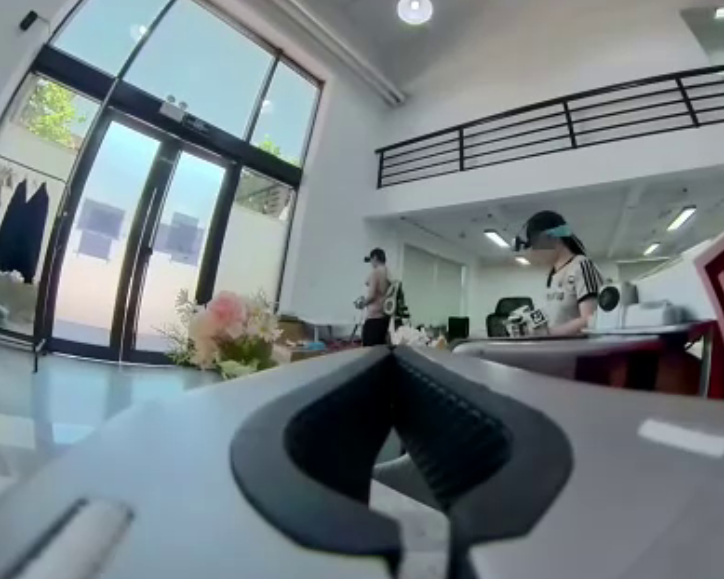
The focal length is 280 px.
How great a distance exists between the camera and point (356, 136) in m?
3.944

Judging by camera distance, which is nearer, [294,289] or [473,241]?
[294,289]

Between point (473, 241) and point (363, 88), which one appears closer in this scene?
point (363, 88)

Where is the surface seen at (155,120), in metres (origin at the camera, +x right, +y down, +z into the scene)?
(-2.158, -1.547, 2.177)

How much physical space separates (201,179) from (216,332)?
10.220 feet

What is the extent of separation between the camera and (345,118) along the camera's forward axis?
3.735 metres

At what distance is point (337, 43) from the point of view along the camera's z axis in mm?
3004

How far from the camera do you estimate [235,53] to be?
2.621 m

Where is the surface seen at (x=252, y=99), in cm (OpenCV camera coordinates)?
(-148.4, -232.5, 294.7)

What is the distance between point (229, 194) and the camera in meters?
2.966

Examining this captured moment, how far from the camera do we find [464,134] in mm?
3291

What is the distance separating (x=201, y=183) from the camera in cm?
274.9

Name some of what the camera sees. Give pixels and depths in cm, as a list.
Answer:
- balcony railing (585,123): 227.0 cm
- flowers (227,334): 34.9 cm

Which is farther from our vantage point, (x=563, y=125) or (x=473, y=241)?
(x=473, y=241)

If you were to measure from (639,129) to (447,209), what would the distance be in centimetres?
257.1

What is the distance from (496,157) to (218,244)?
3529mm

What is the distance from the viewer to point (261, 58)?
289.0 centimetres

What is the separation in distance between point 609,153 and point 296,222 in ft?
12.444
